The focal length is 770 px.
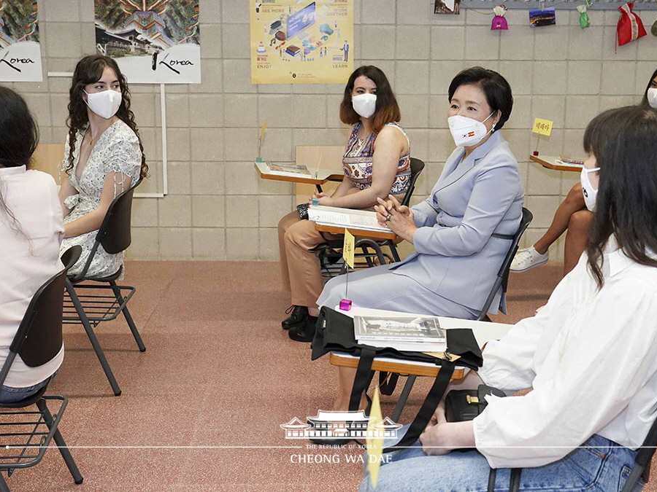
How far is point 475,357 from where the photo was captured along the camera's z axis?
170cm

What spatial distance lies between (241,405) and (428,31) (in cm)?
284

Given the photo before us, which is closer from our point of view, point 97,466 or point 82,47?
point 97,466

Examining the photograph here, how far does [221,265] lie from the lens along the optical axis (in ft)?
16.4

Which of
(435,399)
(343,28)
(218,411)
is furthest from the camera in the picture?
(343,28)

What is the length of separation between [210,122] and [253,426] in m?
2.65

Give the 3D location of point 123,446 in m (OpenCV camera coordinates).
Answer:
(-0.68, 0.67, 2.58)

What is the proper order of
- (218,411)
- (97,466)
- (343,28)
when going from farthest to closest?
1. (343,28)
2. (218,411)
3. (97,466)

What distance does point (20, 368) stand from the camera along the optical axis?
196cm

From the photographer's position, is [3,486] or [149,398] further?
[149,398]

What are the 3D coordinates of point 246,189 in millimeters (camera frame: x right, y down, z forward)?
(-534, -366, 5007)

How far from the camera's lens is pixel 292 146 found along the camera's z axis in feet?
16.2

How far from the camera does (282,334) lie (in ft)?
12.2

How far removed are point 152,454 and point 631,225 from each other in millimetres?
1687

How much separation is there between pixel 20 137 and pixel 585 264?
1.43 metres

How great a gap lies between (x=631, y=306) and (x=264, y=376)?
207cm

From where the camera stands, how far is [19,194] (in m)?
1.98

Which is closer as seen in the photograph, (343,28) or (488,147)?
(488,147)

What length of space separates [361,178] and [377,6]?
57.2 inches

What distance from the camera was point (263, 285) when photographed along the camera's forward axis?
454 cm

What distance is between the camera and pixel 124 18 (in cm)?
471

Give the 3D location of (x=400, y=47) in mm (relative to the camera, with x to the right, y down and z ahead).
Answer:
(448, -1236, 4770)

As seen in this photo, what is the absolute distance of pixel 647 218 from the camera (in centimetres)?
141
